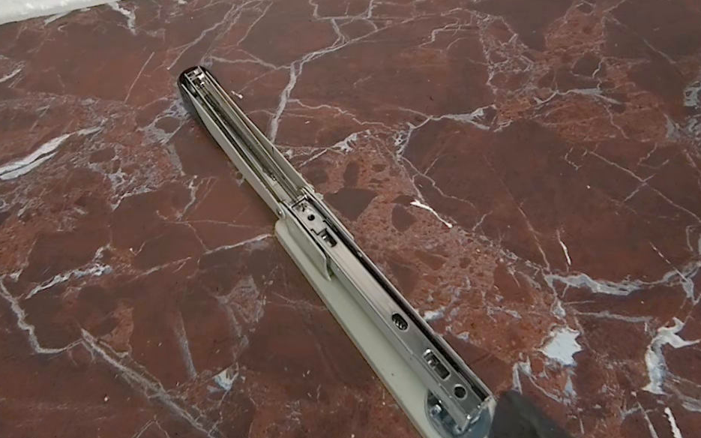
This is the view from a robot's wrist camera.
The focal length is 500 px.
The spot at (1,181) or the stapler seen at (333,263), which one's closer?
stapler seen at (333,263)
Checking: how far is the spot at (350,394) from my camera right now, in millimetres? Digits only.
280
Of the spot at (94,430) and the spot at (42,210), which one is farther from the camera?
spot at (42,210)
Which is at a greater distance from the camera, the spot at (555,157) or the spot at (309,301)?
spot at (555,157)
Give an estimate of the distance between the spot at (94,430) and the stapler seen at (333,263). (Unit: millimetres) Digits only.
151
